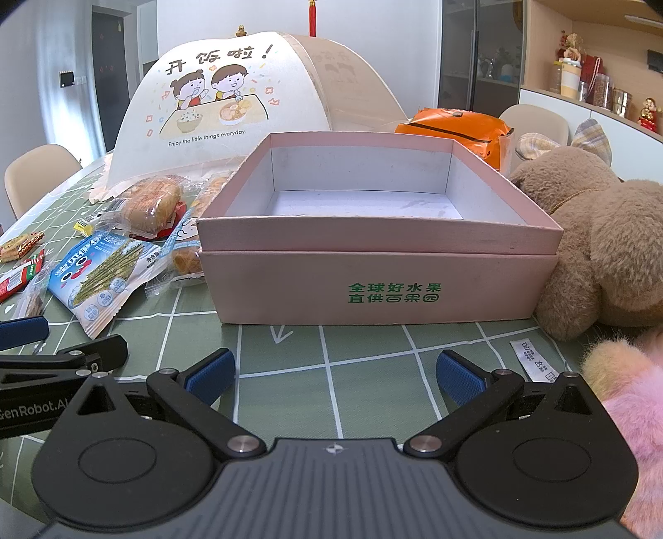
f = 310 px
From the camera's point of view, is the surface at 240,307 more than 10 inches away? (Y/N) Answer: N.
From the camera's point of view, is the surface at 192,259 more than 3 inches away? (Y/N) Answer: Y.
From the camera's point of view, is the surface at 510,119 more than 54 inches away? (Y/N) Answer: N.
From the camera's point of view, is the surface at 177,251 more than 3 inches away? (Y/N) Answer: Y.
